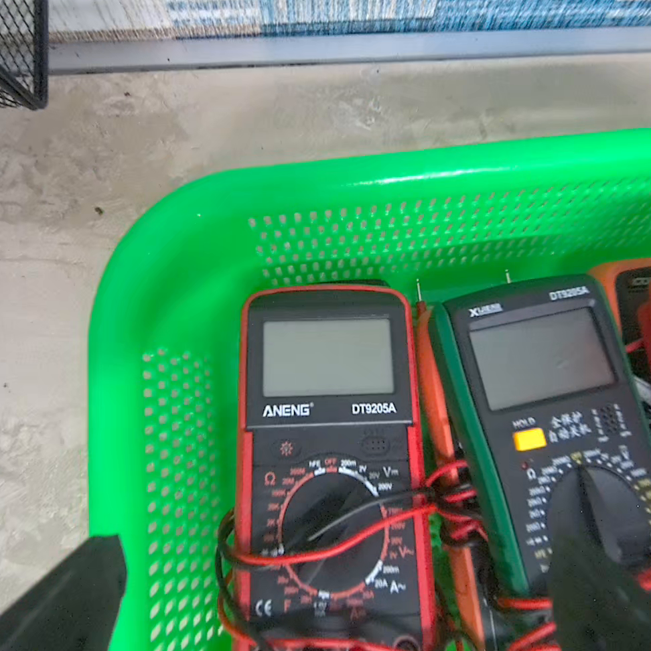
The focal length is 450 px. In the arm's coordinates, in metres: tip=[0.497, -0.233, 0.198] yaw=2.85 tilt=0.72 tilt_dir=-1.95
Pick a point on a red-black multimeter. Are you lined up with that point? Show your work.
Red-black multimeter: at (327, 434)
Going straight down, the gripper lands at: (322, 490)
Gap right in the image ≈ 0.002 m
Gap up in the image ≈ 0.021 m
Image right, in the arm's axes = (cos(yaw), sin(yaw)) = (cos(2.85), sin(2.85)) = (-0.958, 0.287)
Image up, in the arm's axes = (-sin(yaw), cos(yaw)) = (-0.287, -0.958)
Move = gap right * image right + gap up * image up = 0.002 * (-0.958, 0.287) + 0.021 * (-0.287, -0.958) = (-0.008, -0.020) m
Goal = tip + move = (0.497, -0.233) + (-0.008, -0.020) = (0.489, -0.253) m
Distance to move = sqrt((-0.008)^2 + (-0.020)^2) = 0.022 m
Lined up (within 0.02 m)? 0.022 >= 0.02, so no
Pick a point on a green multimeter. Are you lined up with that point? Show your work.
Green multimeter: at (545, 400)
Going straight down, the gripper lands at: (322, 490)
Gap right in the image ≈ 0.096 m
Gap up in the image ≈ 0.034 m
Image right, in the arm's axes = (cos(yaw), sin(yaw)) = (cos(2.85), sin(2.85)) = (-0.958, 0.287)
Image up, in the arm's axes = (-sin(yaw), cos(yaw)) = (-0.287, -0.958)
Move = gap right * image right + gap up * image up = 0.096 * (-0.958, 0.287) + 0.034 * (-0.287, -0.958) = (-0.102, -0.005) m
Goal = tip + move = (0.497, -0.233) + (-0.102, -0.005) = (0.395, -0.238) m
Distance to move = sqrt((-0.102)^2 + (-0.005)^2) = 0.102 m
Lined up (within 0.02 m)? 0.102 >= 0.02, so no
